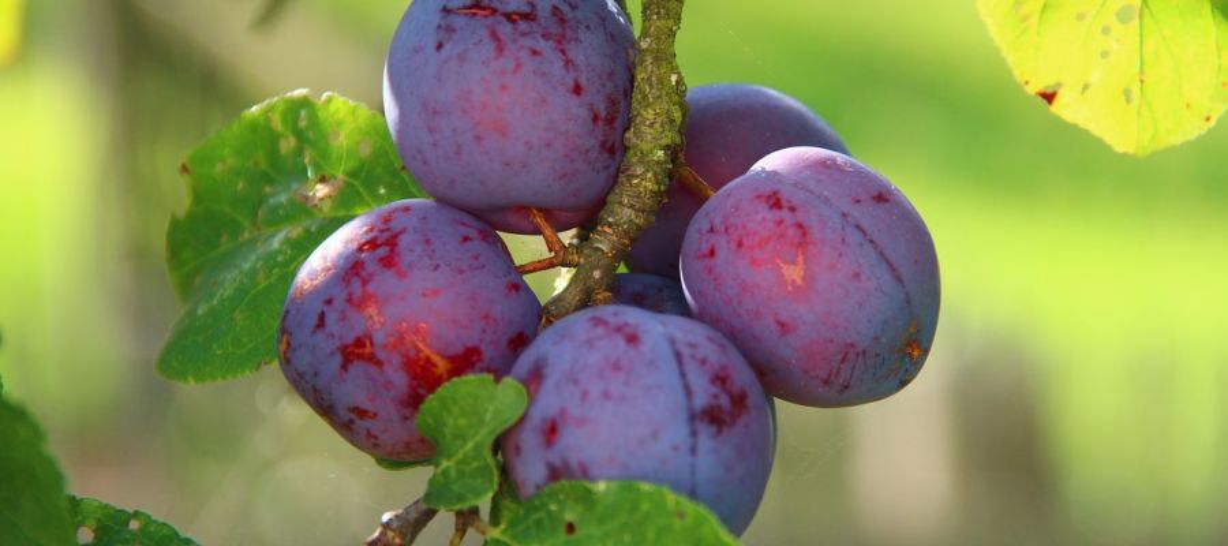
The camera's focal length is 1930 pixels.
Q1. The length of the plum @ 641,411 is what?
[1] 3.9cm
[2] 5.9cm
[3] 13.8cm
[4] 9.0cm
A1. 1

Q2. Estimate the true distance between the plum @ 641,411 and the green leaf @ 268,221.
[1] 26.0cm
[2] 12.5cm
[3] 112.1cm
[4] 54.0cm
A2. 2

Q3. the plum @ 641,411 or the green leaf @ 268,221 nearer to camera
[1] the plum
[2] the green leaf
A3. 1

